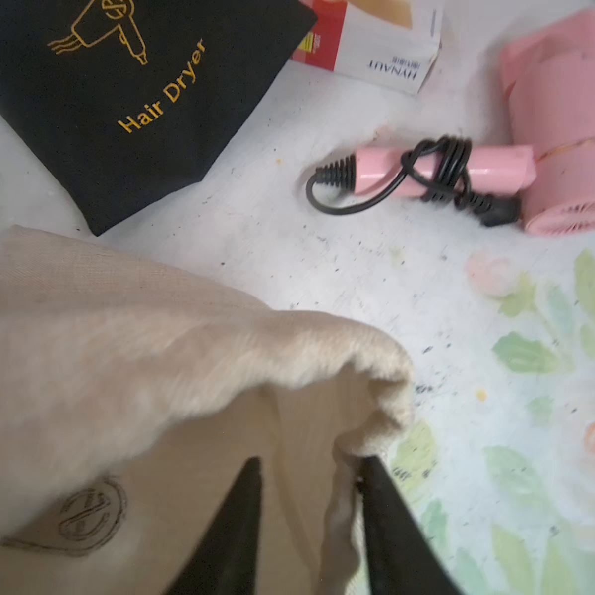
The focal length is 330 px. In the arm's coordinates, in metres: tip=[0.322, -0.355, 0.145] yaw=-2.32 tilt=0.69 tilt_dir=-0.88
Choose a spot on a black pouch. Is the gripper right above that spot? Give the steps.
Black pouch: pixel (125, 85)
Going straight down, the gripper lands at: (316, 476)
Gap right in the image ≈ -0.133 m
Gap up in the image ≈ 0.227 m
Image right, in the arm's axes = (cos(yaw), sin(yaw)) = (cos(-2.32), sin(-2.32)) = (-0.681, -0.732)
Image up, in the arm's axes = (-sin(yaw), cos(yaw)) = (0.732, -0.681)
Move = gap right × image right + gap up × image up = -0.133 × (-0.681, -0.732) + 0.227 × (0.732, -0.681) = (0.257, -0.057) m
Target = tip + move = (0.322, -0.355) + (0.257, -0.057) = (0.579, -0.412) m
Distance to move = √(0.257² + (-0.057)²) = 0.263 m
Lined up (within 0.02 m)? 0.263 ≥ 0.02, so no
